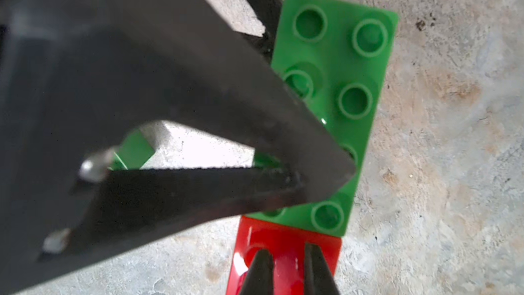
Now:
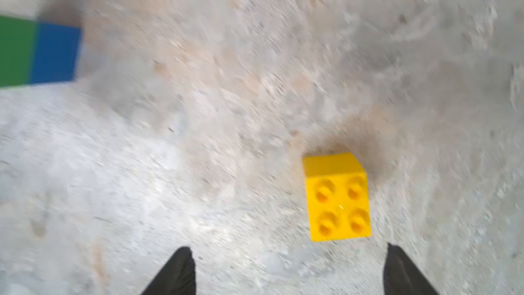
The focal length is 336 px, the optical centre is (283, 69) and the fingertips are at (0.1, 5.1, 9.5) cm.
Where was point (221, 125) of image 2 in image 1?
[425, 251]
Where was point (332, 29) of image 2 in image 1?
out of view
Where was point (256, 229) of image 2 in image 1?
out of view
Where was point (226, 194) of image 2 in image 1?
out of view
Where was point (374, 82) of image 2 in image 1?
out of view
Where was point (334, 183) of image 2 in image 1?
out of view
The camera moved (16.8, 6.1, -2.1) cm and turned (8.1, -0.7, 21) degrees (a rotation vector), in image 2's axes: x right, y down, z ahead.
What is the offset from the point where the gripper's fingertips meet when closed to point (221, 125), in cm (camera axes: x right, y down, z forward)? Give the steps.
Same point in image 1: (425, 251)
Lens distortion: small
With the camera's turn undone = (425, 251) rotated by (-8.1, 0.7, -21) degrees = (511, 246)
Shift in x = 511 - 221 = 290 px
Pixels from centre = 511 - 283 = 228 px
Depth = (focal length · move right - pixels from centre · move ahead) / shift = (336 · 16.8 - 228 · (-2.1)) / 290 = (5644.8 - (-478.8)) / 290 = 6123.6 / 290 = 21.1 cm
Right of the camera ≈ -3.9 cm
Down from the camera ≈ 3.2 cm
Offset = (right, down, depth) - fingertips = (-3.9, 3.2, 21.1) - (0.1, 5.1, 9.5) = (-4.0, -1.9, 11.6) cm
Between the fingers? no
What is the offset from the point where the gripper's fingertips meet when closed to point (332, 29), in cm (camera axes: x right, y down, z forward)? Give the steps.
Same point in image 1: out of view, so can't triangulate
Depth by eye ≈ 21.2 cm
Right of the camera ≈ 3.0 cm
Down from the camera ≈ -2.4 cm
Offset = (right, down, depth) - fingertips = (3.0, -2.4, 21.2) - (0.1, 5.1, 9.5) = (2.9, -7.5, 11.7) cm
Between the fingers? no
